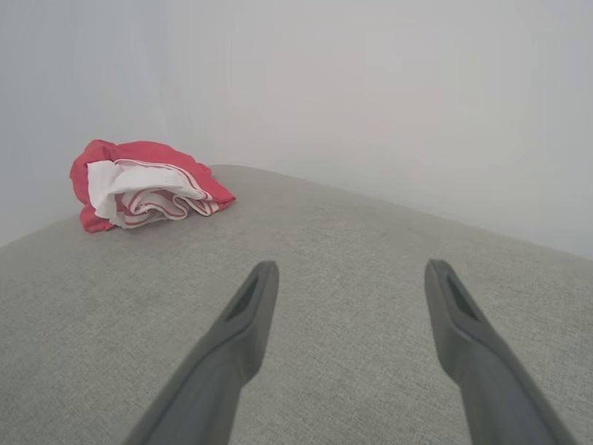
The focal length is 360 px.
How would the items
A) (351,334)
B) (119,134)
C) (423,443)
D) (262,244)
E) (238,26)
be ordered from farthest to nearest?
(119,134) > (238,26) > (262,244) > (351,334) > (423,443)

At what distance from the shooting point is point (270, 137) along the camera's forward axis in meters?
0.77

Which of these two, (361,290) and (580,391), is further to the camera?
(361,290)

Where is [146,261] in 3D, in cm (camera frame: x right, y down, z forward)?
(-15.5, 4.1, 40.1)

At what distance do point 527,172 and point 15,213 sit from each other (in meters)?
1.04

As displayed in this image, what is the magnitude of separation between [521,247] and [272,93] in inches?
20.87

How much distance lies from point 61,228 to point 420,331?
45.8 cm

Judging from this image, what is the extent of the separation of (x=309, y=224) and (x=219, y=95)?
1.674 ft

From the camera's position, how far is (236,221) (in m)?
0.45

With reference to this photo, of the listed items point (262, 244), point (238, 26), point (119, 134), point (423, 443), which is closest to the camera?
point (423, 443)

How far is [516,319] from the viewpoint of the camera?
27.3cm

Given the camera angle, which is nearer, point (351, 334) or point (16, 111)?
point (351, 334)

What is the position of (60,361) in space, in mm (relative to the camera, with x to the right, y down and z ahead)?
(-185, 110, 309)

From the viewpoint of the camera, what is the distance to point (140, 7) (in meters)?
0.86

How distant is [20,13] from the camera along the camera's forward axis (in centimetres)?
76.1

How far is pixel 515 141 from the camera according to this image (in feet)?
1.52

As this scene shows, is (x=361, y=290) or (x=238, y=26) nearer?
(x=361, y=290)

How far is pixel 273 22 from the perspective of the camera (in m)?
0.63

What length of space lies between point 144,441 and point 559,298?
0.34 meters

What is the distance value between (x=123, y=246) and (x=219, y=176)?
21.4 centimetres

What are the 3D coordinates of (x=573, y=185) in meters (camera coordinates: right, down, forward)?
(0.373, -0.049, 0.441)

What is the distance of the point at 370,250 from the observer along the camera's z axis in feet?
1.22

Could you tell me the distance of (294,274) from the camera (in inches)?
13.82
